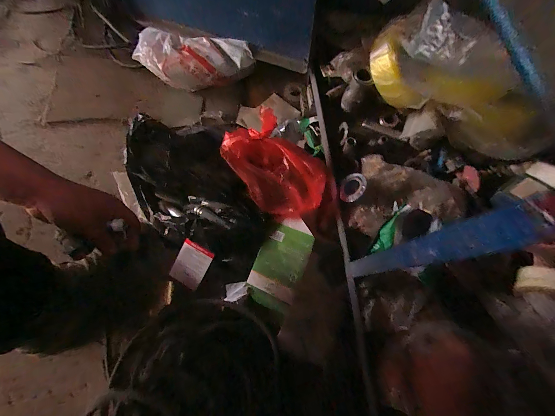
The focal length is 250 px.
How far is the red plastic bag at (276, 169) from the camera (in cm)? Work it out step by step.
Edges: (260, 108), (327, 203)
True size ~ 23.0 cm
Size in the image = sqrt((327 - 260)**2 + (203 - 108)**2) = 116 px
Distance = focal length * true size / size in the image = 250 * 23.0 / 116 = 49.6 cm
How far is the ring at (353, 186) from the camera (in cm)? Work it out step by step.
Edges: (353, 173), (353, 202)
True size ~ 5.6 cm
Size in the image = 202 - 173 = 29 px
Distance = focal length * true size / size in the image = 250 * 5.6 / 29 = 48.3 cm
